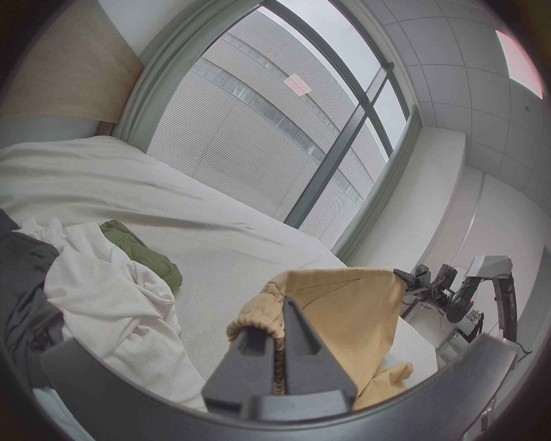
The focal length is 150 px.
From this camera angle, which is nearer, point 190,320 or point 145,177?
point 190,320

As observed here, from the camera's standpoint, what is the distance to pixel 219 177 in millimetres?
1036

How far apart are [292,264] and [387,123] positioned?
211.2 cm

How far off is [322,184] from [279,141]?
0.549 m

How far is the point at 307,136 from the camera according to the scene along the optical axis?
1.197 m

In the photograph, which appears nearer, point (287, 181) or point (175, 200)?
point (175, 200)

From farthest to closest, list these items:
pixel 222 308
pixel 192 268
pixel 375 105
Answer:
pixel 375 105, pixel 192 268, pixel 222 308

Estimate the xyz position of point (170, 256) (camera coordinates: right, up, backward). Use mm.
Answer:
(-201, -68, -247)

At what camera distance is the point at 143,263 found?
161mm

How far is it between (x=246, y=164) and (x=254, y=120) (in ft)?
1.136

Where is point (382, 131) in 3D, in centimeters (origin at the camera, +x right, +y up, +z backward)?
(134.6, 111.9, -141.1)

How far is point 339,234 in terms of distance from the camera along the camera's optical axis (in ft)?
5.703

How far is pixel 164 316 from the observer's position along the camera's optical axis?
0.132 meters

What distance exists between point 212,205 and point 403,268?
2.036 metres

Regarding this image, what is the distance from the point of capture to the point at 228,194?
111.7 centimetres

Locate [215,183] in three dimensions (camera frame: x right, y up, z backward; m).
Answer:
(-0.437, 0.278, -1.038)

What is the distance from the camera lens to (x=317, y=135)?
1235 mm

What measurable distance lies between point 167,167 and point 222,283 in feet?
2.667

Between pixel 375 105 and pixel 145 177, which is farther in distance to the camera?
pixel 375 105

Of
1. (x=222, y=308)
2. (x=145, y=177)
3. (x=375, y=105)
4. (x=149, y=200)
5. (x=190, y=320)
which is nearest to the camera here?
(x=190, y=320)

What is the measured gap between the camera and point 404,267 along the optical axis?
135.9cm

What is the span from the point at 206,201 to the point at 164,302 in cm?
54.9

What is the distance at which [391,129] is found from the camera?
1431 mm
